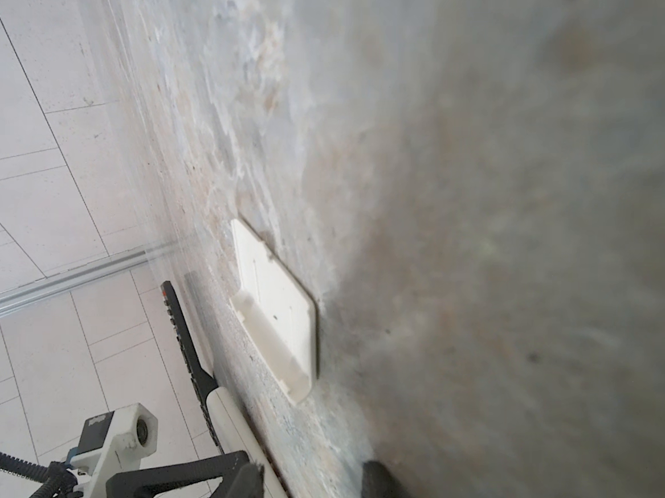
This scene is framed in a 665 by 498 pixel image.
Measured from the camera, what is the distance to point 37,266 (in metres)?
0.700

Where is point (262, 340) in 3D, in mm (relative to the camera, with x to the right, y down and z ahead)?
(-24, 29, 126)

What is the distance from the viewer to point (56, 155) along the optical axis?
1.716ft

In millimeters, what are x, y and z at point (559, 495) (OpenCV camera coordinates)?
(28, 28, 48)

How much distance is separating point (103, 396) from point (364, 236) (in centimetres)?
84.0

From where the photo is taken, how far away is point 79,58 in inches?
17.01

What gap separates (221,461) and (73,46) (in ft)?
1.467

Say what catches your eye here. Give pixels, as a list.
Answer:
- white cover [278, 317]

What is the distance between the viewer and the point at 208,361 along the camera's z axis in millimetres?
355

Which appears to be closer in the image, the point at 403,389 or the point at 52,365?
the point at 403,389

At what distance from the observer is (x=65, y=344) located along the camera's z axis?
0.730 meters

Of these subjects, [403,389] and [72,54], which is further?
[72,54]

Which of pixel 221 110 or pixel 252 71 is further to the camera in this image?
pixel 221 110

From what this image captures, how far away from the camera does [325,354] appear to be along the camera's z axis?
0.325ft

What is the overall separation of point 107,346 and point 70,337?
0.074 metres

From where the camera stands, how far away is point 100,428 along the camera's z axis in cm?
26.5

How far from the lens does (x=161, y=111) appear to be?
179 millimetres

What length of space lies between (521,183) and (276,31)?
0.170ft
